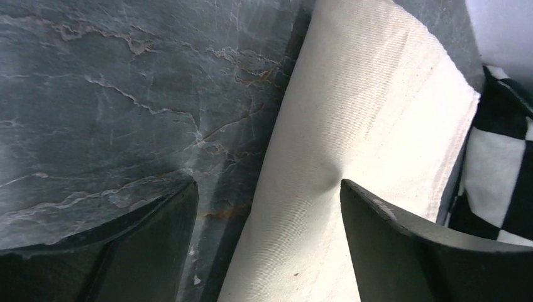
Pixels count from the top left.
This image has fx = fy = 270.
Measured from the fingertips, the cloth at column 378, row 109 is 80 millimeters away.
